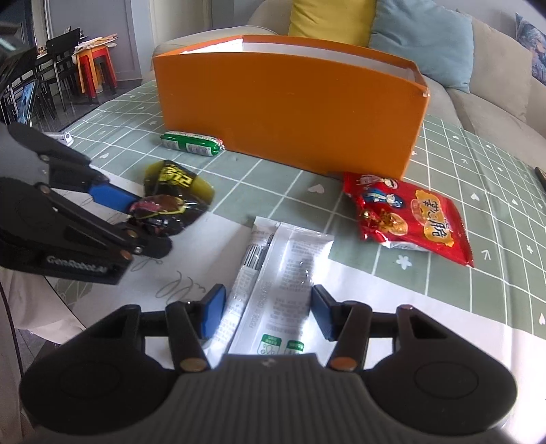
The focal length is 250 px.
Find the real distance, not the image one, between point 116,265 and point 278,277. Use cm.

9.0cm.

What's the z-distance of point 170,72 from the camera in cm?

23.2cm.

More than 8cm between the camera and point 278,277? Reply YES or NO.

YES.

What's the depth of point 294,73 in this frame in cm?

18.8cm.

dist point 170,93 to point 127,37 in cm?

229.7cm.

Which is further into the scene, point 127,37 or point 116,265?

Point 127,37.

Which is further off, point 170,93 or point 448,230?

Point 170,93.

